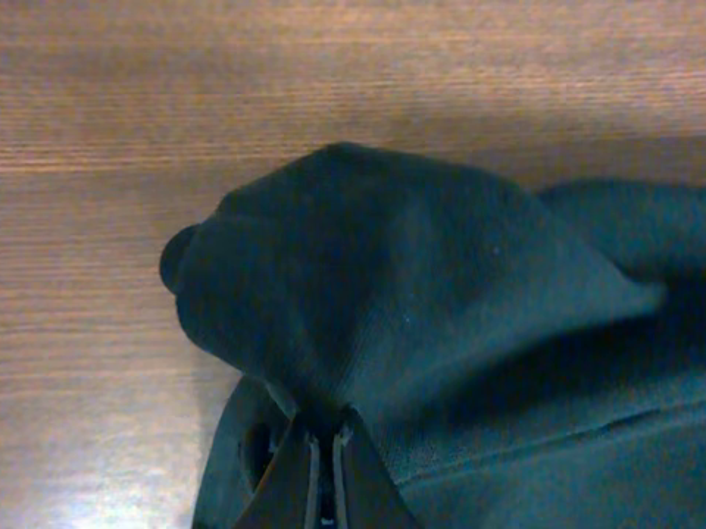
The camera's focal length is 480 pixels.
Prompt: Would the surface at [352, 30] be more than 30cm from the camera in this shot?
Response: nope

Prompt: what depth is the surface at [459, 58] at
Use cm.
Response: 22.5cm.

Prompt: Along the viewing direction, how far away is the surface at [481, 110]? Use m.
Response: Somewhere near 0.229m.

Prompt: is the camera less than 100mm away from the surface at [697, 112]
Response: nope

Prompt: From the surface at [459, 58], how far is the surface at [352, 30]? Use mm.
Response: Best guess: 52mm.

